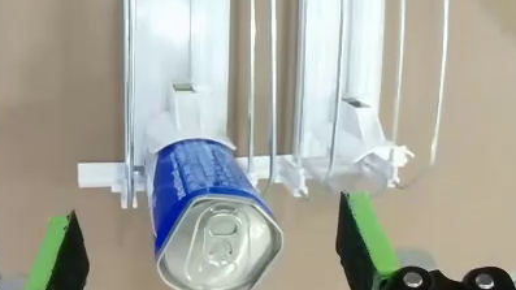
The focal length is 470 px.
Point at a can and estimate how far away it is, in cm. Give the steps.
Location: (217, 230)
Opposite edges: (153, 226), (272, 214)
Span in the image = sqrt((272 - 153)^2 + (226 - 214)^2) = 120 px
Physical span ≈ 4.9 cm
Distance = focal length * physical span / span in the image = 470 * 4.9 / 120 = 19.2 cm
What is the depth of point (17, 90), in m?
0.29
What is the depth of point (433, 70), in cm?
34.4
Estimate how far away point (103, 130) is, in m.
0.31
